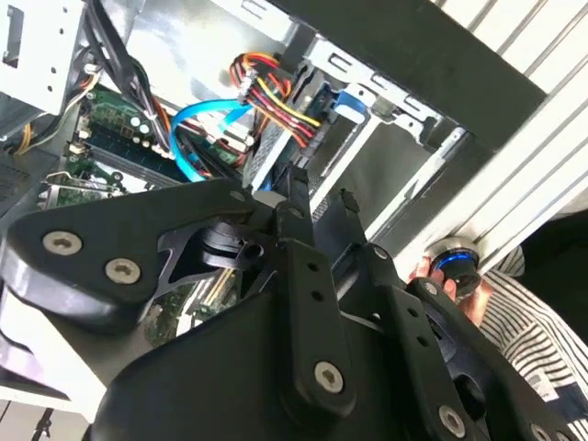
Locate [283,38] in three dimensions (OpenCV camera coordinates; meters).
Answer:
(-0.004, -0.085, 0.170)

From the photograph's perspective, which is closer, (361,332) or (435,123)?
(361,332)

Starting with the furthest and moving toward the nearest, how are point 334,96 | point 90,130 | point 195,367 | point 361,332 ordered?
1. point 90,130
2. point 334,96
3. point 361,332
4. point 195,367

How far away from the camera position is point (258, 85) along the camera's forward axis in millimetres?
201

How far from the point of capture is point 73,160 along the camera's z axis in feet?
1.186

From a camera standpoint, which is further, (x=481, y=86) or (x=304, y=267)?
(x=481, y=86)

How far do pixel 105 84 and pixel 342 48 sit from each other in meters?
0.257

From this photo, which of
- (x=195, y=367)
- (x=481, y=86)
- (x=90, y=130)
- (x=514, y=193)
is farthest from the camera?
(x=514, y=193)

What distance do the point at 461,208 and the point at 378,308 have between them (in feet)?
1.307

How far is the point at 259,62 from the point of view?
0.203 metres

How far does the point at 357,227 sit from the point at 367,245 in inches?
0.50

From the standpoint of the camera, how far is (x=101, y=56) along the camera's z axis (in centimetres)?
23.1

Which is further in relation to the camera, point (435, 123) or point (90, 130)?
point (90, 130)

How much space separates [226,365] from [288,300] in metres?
0.019

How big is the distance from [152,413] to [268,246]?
0.061 meters

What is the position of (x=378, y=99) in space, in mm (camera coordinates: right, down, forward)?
(49, -67, 206)

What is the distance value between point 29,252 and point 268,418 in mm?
50

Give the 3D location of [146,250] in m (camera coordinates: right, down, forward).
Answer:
(-0.030, 0.007, 0.076)

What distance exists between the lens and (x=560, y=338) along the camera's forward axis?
589 mm

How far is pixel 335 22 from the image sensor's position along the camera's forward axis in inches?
6.34

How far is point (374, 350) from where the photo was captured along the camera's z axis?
0.277 feet

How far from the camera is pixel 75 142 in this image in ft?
1.109

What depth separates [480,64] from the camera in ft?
0.574
